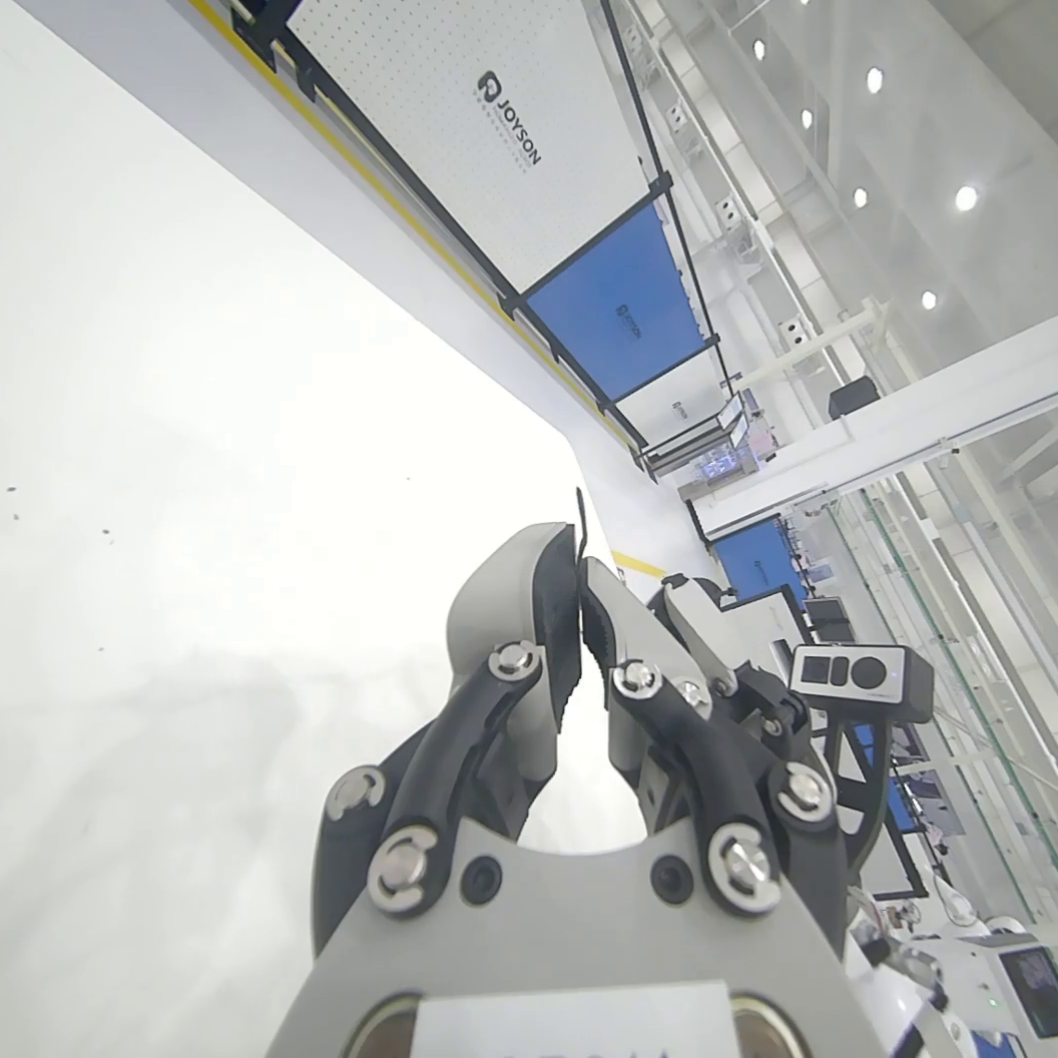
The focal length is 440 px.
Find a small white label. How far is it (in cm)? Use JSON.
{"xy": [661, 1019], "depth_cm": 4.8}
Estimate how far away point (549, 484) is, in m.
0.640
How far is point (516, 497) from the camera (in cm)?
52.6
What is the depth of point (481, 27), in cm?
135.7
